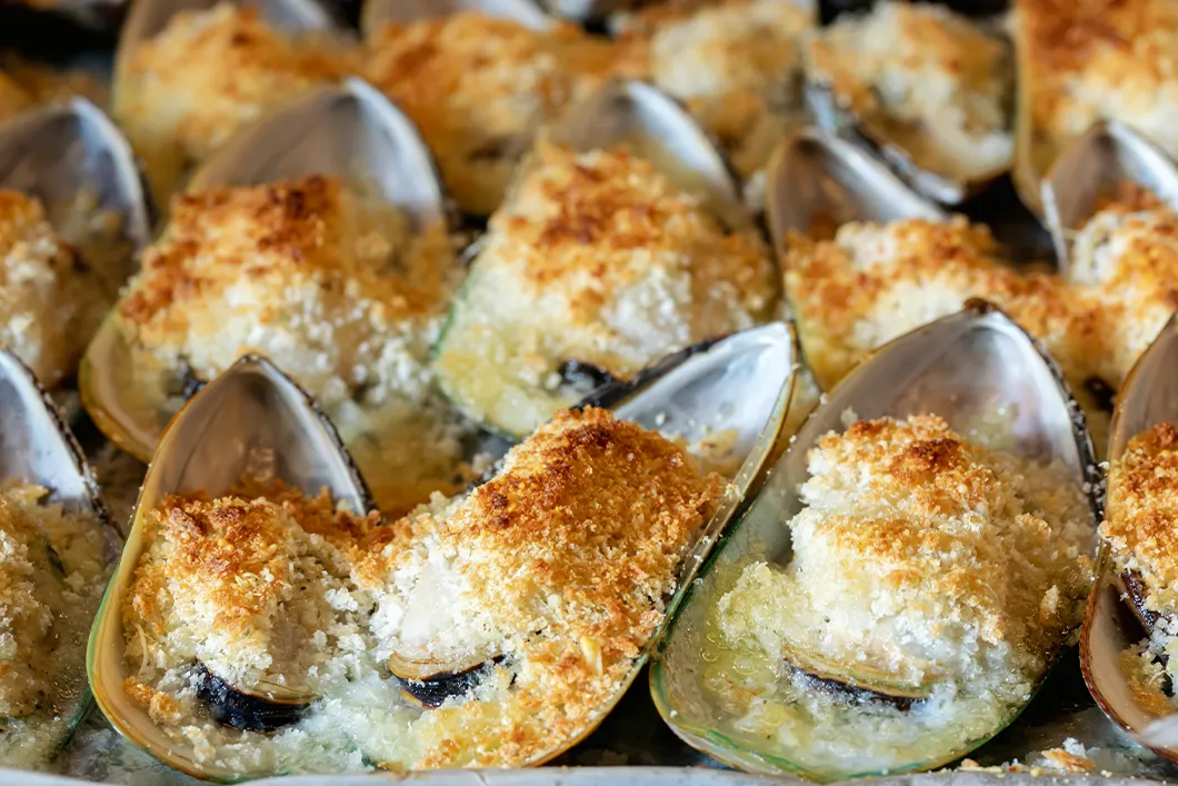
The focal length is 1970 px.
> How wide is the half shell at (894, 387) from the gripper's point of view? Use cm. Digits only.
5.1
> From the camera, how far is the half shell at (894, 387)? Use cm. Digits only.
31.6
